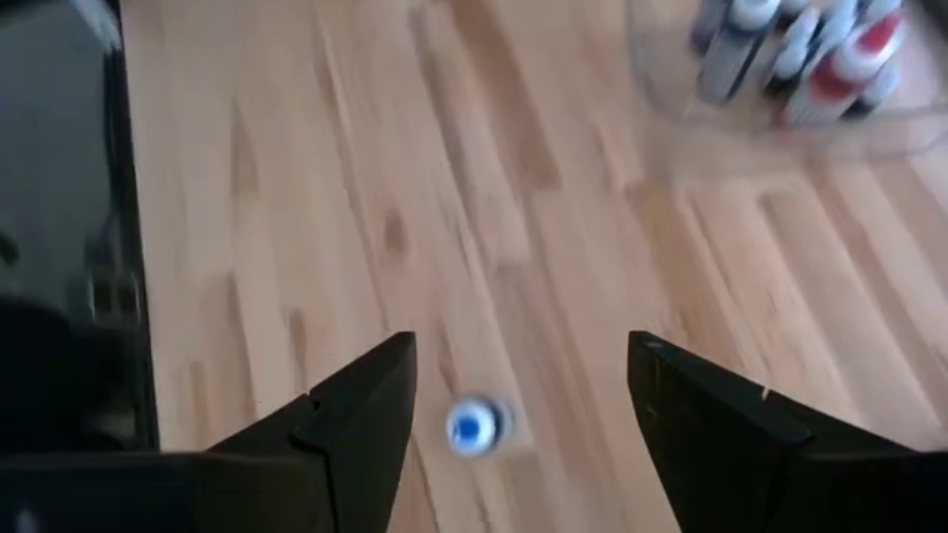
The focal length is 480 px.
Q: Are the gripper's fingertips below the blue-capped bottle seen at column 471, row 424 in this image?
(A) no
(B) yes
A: A
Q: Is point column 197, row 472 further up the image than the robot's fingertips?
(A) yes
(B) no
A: B
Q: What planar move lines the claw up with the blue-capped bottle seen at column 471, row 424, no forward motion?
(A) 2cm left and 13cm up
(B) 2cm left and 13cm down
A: B
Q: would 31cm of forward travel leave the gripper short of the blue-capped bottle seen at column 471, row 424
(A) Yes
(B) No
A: B
